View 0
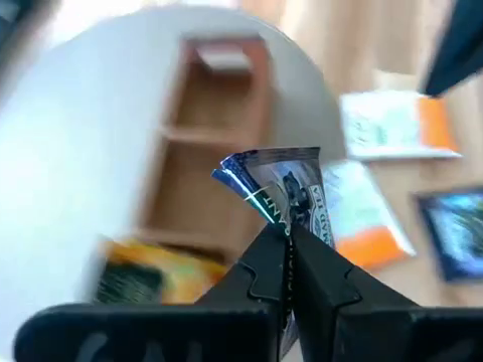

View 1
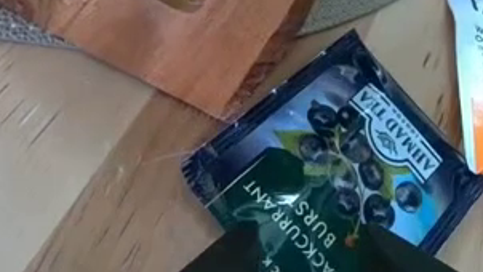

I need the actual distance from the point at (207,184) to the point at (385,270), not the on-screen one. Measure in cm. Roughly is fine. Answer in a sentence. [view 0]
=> From the point at (207,184) to the point at (385,270) it is 15 cm.
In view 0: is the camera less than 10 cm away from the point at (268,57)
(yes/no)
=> no
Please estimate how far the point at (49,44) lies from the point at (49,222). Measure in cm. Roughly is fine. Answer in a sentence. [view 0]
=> The Euclidean distance from the point at (49,44) to the point at (49,222) measures 23 cm.
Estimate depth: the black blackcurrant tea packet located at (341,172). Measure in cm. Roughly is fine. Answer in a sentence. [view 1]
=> The picture puts the black blackcurrant tea packet located at (341,172) at a depth of 14 cm.
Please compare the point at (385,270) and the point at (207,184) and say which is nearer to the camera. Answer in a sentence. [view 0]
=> Between the point at (385,270) and the point at (207,184), the lens is nearest to the point at (385,270).
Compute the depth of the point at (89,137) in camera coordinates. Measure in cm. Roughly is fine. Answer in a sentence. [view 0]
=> Along the camera's viewing axis, the point at (89,137) is 32 cm out.
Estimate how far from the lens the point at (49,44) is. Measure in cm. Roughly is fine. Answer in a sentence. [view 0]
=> In camera coordinates, the point at (49,44) has a depth of 40 cm.
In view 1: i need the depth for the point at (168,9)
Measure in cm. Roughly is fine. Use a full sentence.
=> The camera's distance to the point at (168,9) comes out to 11 cm.
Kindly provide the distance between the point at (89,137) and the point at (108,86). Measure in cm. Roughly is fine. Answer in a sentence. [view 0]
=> The estimated distance from the point at (108,86) to the point at (89,137) is 6 cm.
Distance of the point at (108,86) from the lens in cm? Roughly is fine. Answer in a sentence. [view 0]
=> From the lens, the point at (108,86) is about 35 cm away.
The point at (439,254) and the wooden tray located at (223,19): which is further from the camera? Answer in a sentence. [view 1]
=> From the camera's viewpoint, the farther of the point at (439,254) and the wooden tray located at (223,19) is the point at (439,254).
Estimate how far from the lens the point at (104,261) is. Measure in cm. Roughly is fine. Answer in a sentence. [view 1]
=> The point at (104,261) has a depth from the camera of 12 cm.
